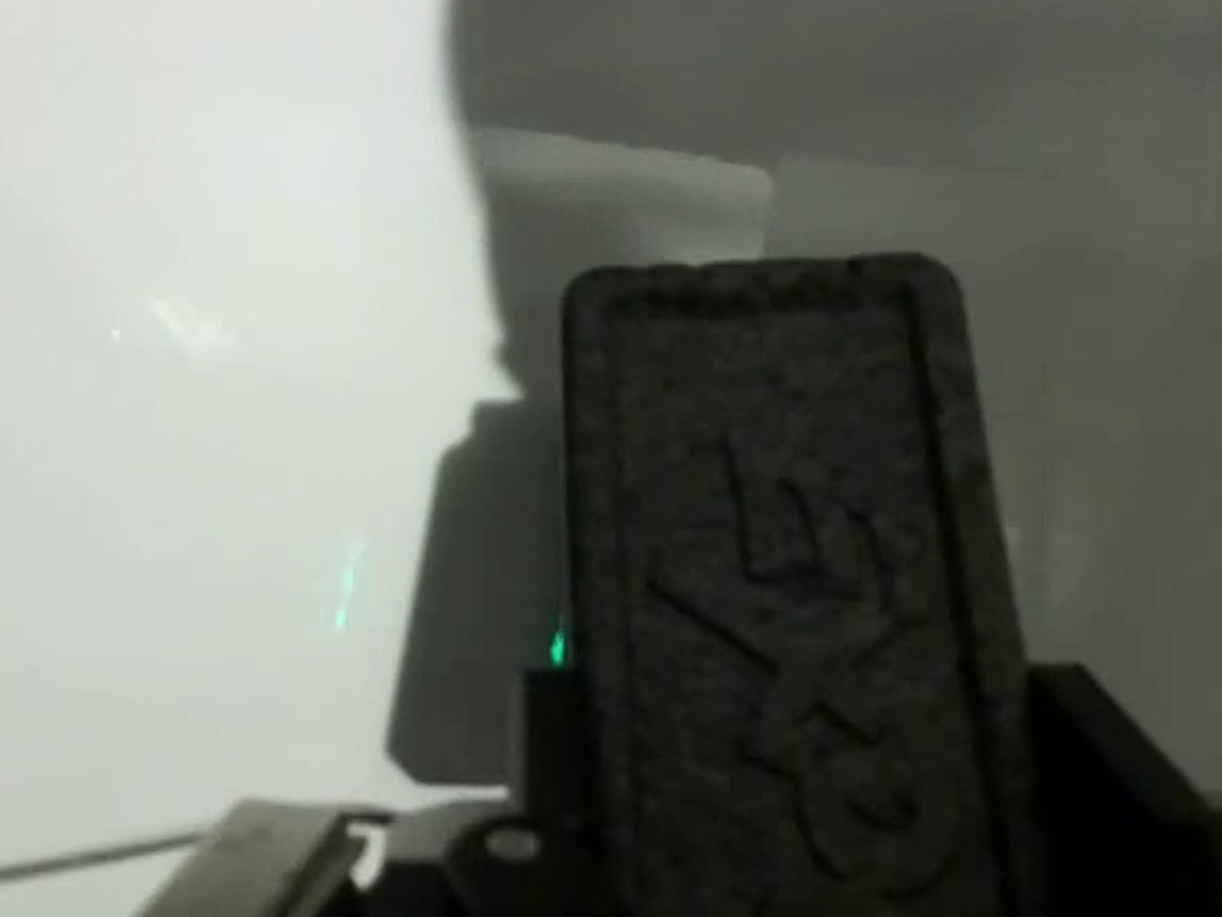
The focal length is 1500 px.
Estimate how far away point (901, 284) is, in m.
0.186
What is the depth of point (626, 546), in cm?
17.1
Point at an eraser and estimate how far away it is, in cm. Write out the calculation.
Pixel: (784, 571)
Opposite edges: (588, 720), (1020, 640)
Size in pixels = √((1020 − 588)² + (720 − 640)²) = 439 px
True size ≈ 4.9 cm
Distance = focal length × true size ÷ size in pixels = 1500 × 4.9 ÷ 439 = 16.7 cm
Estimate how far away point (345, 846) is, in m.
0.120
